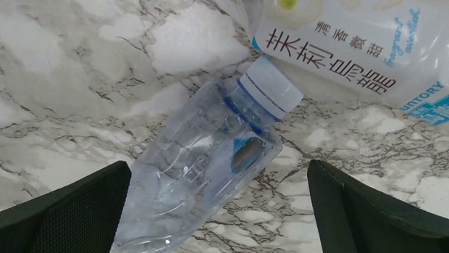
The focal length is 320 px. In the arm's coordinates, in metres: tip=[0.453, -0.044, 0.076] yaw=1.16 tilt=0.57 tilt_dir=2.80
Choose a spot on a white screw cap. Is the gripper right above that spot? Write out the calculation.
White screw cap: pixel (267, 84)
Spot straight below the gripper: (225, 128)
Offset right in the image ≈ 0.023 m
Offset up in the image ≈ 0.036 m
Image right, in the arm's axes = (cos(yaw), sin(yaw)) = (cos(1.16), sin(1.16)) = (0.399, 0.917)
Image up, in the arm's axes = (-sin(yaw), cos(yaw)) = (-0.917, 0.399)
Move = offset right * image right + offset up * image up = 0.023 * (0.399, 0.917) + 0.036 * (-0.917, 0.399) = (-0.024, 0.035) m
New position = tip + move = (0.453, -0.044) + (-0.024, 0.035) = (0.429, -0.009) m
Length of the move = sqrt((-0.024)^2 + 0.035^2) = 0.042 m
Lined up (within 0.02 m)? 0.042 >= 0.02, so no
